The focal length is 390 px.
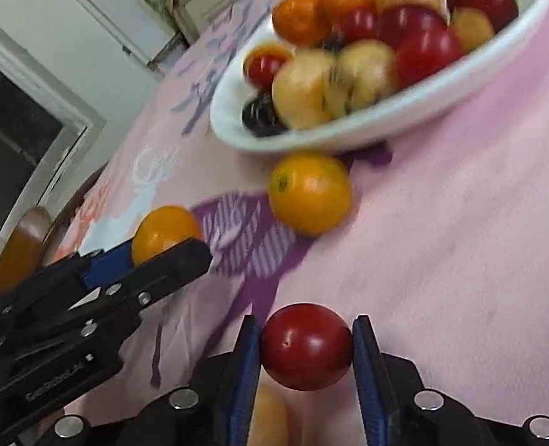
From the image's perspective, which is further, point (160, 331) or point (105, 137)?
point (105, 137)

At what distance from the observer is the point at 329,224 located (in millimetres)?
165

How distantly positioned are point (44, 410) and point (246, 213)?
0.518ft

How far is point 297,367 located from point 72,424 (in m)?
0.068

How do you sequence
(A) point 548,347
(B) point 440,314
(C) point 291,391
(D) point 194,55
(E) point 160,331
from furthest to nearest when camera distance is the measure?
(D) point 194,55, (E) point 160,331, (C) point 291,391, (B) point 440,314, (A) point 548,347

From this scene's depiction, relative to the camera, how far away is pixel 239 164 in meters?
0.271

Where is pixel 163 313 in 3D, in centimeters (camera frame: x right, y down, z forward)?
(-7.1, 5.7, 23.4)

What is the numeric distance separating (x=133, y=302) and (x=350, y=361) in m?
0.087

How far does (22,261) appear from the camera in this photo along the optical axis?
93.0cm

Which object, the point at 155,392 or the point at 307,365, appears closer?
the point at 307,365

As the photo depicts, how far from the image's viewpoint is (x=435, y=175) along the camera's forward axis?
0.154 metres

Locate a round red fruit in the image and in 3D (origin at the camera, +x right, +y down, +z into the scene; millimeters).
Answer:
(307,344), at (9, 37, 112)

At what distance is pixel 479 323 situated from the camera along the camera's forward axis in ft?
0.357

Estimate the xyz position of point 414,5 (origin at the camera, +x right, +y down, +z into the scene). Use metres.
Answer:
(0.066, -0.107, 0.159)

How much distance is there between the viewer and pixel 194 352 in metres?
0.194

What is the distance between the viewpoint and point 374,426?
73 mm

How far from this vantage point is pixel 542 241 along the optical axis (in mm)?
107

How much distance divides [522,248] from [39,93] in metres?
1.510
